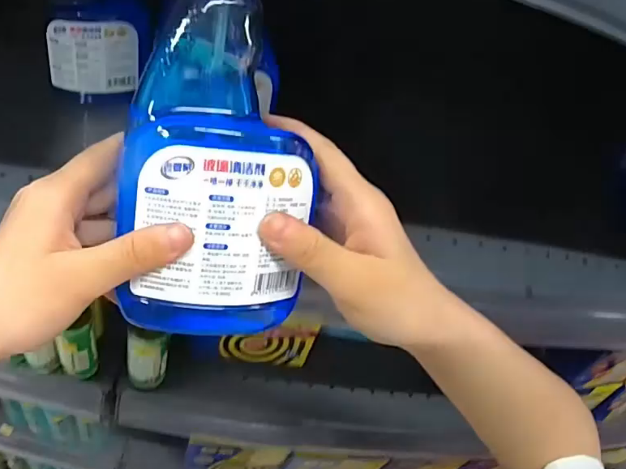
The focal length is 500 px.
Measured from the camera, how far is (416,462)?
2.033 ft

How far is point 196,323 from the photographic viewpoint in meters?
0.23

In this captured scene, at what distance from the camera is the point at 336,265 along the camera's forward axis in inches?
8.89

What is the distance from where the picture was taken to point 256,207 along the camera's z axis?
0.724ft

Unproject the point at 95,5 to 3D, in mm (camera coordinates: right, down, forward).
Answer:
(-182, -207, 379)

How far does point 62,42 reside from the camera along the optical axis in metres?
0.37

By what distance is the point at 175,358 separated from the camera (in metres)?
0.51

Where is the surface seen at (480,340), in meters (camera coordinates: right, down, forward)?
(0.097, 0.057, 0.263)

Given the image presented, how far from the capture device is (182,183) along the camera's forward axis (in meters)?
0.21

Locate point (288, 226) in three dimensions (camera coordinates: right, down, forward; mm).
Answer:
(-11, -4, 222)

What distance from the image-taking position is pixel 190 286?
0.22 metres

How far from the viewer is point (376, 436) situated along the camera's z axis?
557 millimetres
